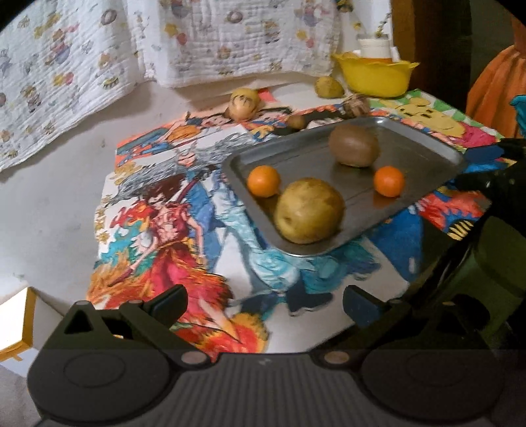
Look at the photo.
If this scene were split into depth-ordered layers for compositing, would the layer for the kiwi sit below the layer for the yellow-brown fruit at pixel x=309, y=210?
(a) no
(b) yes
b

Within the frame, could more equal-width items be lined up side by side to the left of the kiwi than to its right?
(a) yes
(b) no
a

If a lamp at the camera lit two equally pale objects, which would get more light, the kiwi or the yellow-brown fruit at pixel x=309, y=210?
(a) the kiwi
(b) the yellow-brown fruit
b

With y measured downward from the top of the image, whose center has the higher y number, the yellow-brown fruit at pixel x=309, y=210 or the kiwi?
(a) the kiwi
(b) the yellow-brown fruit
b

